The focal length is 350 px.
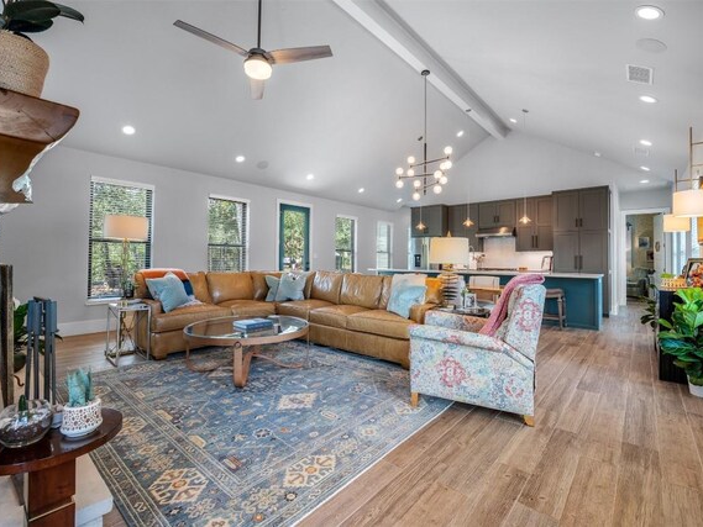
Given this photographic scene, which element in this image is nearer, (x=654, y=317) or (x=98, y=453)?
(x=98, y=453)

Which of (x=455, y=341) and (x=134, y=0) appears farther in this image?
(x=134, y=0)

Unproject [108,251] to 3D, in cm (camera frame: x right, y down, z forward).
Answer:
(-372, -19, 549)

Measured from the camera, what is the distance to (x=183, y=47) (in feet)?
13.2

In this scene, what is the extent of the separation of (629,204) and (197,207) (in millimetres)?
9216

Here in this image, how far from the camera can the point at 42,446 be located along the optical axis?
1000mm

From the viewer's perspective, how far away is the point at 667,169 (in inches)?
239

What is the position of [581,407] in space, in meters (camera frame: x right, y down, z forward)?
(1.80, 1.13, 2.70)

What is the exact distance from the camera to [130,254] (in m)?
5.64

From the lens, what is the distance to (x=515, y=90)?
494cm

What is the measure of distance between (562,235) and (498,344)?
6.31 metres

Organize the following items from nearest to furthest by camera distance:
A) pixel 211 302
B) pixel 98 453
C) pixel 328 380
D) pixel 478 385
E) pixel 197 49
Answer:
1. pixel 98 453
2. pixel 478 385
3. pixel 328 380
4. pixel 197 49
5. pixel 211 302

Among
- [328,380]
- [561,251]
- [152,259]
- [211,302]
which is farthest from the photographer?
[561,251]

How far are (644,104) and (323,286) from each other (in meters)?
4.37

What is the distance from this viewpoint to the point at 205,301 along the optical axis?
479 cm

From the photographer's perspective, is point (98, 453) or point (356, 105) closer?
point (98, 453)

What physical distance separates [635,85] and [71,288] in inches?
288

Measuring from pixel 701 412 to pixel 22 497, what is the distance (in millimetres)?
4023

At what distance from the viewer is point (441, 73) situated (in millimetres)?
4943

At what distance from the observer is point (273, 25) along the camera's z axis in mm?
3981

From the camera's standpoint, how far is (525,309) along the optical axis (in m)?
2.35

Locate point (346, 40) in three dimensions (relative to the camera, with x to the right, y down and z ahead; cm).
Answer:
(-6, -285, 448)

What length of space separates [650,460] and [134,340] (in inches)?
196
